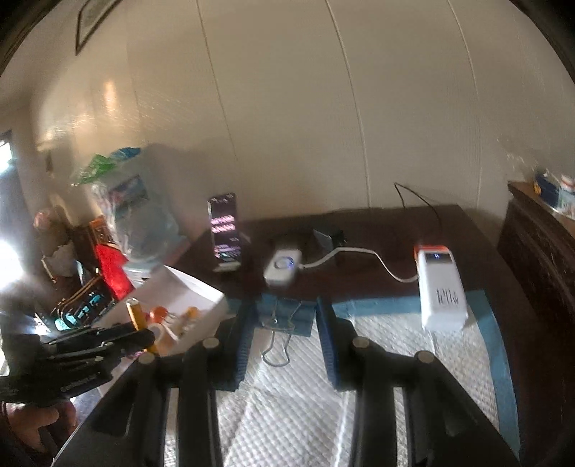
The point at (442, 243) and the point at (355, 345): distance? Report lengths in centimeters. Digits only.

46.4

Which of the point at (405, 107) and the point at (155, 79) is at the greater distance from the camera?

point at (155, 79)

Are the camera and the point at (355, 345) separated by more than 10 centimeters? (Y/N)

N

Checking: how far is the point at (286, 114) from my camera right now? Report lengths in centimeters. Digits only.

56.1

